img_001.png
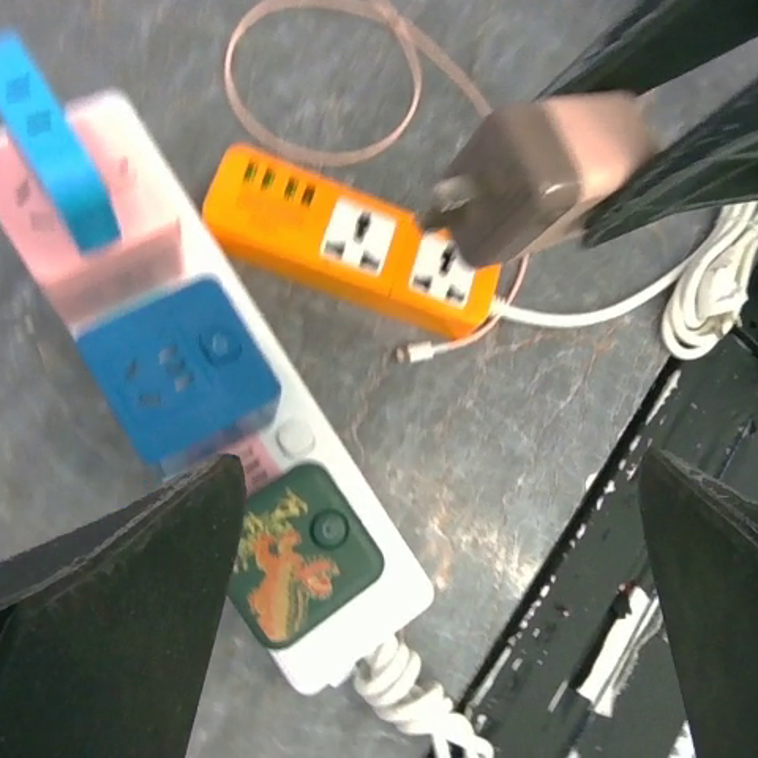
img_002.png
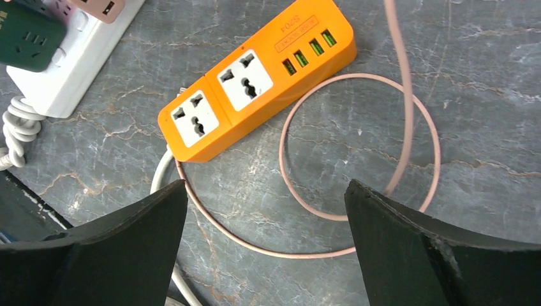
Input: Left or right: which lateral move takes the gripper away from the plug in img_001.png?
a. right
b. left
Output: b
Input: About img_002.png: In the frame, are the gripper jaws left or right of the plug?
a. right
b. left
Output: a
